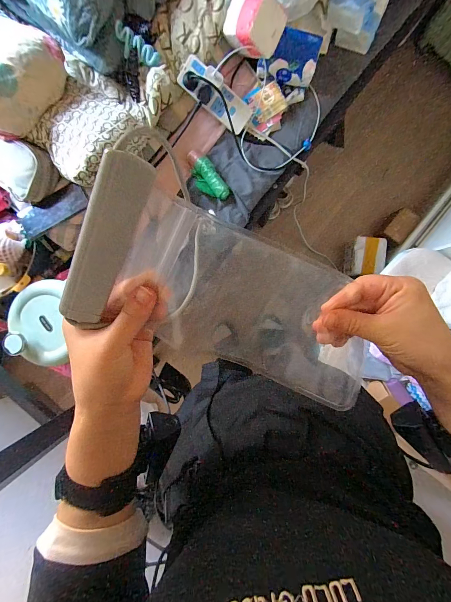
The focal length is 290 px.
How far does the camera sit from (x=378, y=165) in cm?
115.1

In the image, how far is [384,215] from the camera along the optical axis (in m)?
1.16

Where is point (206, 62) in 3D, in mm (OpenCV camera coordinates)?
(-47, -577, 700)

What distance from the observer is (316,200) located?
118.2cm

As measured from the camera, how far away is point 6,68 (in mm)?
537

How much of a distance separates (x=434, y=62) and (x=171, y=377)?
4.803ft

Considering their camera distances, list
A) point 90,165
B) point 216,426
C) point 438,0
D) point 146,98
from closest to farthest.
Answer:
point 216,426, point 90,165, point 146,98, point 438,0

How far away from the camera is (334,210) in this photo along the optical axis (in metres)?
1.19

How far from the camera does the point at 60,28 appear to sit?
2.038ft

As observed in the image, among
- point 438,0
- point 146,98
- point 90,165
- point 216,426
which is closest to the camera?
point 216,426

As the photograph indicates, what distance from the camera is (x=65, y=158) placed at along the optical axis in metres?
0.60

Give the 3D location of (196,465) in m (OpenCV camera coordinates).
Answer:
(-0.033, 0.185, 0.327)

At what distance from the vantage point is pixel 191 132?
75.4cm

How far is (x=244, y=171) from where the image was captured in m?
0.76

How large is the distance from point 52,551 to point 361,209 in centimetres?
130.6

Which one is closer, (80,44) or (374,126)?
(80,44)

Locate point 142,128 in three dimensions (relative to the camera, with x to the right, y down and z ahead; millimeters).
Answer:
(-189, -396, 662)

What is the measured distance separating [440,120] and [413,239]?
497 mm

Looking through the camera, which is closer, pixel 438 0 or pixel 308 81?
pixel 308 81

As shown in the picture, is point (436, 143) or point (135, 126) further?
point (436, 143)

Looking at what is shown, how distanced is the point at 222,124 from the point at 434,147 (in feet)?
2.83

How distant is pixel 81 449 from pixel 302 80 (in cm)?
86.8

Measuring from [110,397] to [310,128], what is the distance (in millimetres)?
814
